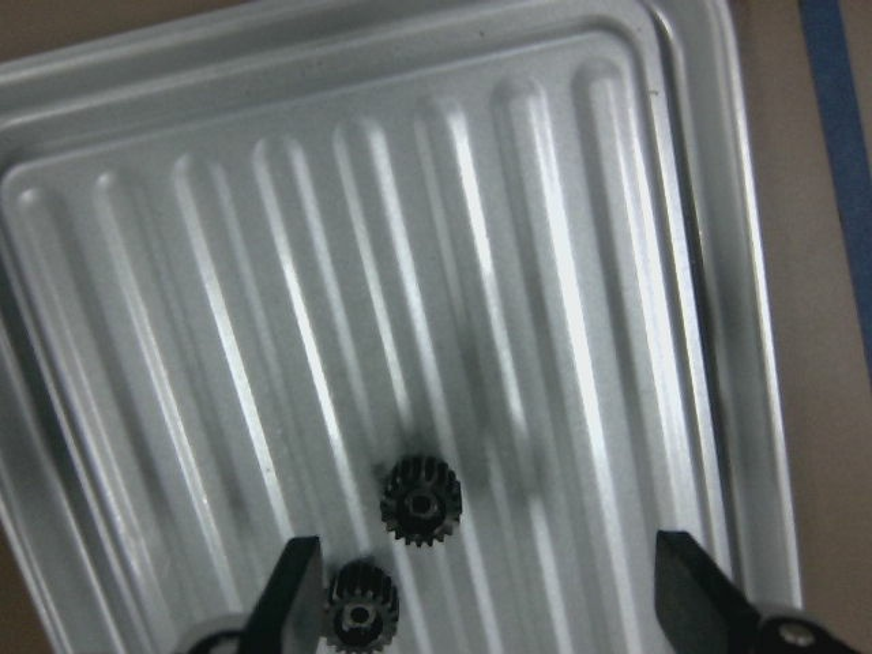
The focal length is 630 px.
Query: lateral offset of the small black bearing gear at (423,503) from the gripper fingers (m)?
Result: 0.016 m left
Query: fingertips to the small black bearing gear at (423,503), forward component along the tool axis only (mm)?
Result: ~9 mm
